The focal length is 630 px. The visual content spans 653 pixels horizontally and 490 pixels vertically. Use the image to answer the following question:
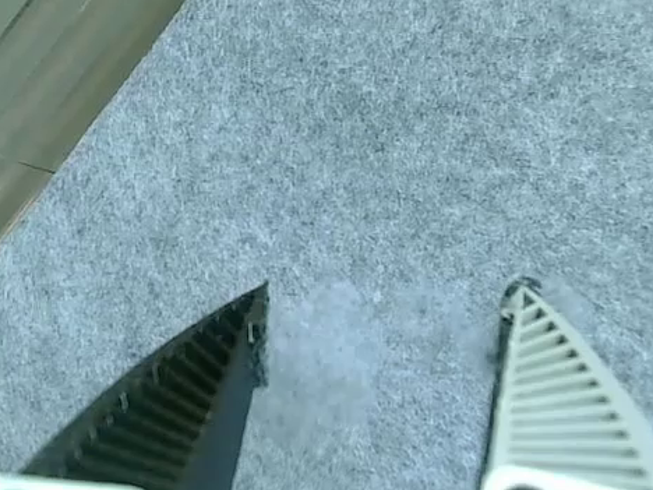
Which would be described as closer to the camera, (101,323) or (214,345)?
(214,345)

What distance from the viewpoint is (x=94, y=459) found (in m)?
0.086

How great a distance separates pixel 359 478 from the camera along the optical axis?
199 millimetres

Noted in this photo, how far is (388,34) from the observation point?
209mm

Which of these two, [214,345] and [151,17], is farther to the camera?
[151,17]

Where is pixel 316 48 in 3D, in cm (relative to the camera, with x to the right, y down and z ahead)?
(-0.4, -6.9, 21.7)

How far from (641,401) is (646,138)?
71mm

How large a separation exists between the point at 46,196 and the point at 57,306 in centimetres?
4.6

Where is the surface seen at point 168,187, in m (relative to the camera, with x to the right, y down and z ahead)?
(-0.060, -0.022, 0.233)

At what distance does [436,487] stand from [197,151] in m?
0.138

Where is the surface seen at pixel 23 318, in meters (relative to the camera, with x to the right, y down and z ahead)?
(-0.124, 0.030, 0.252)

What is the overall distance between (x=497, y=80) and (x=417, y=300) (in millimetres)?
72

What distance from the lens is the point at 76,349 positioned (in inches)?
9.49

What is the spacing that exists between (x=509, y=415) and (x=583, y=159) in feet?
0.372

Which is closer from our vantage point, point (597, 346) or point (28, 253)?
point (597, 346)

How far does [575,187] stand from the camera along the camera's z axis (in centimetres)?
18.5

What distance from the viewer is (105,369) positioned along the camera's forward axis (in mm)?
235

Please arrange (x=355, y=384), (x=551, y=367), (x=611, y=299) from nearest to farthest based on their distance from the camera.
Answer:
1. (x=551, y=367)
2. (x=611, y=299)
3. (x=355, y=384)

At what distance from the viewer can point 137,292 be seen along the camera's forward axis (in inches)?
9.19

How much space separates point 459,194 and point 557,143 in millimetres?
31

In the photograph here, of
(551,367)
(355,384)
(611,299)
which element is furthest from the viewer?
(355,384)

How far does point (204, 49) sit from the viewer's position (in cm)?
23.3

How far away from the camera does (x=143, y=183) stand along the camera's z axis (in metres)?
0.237
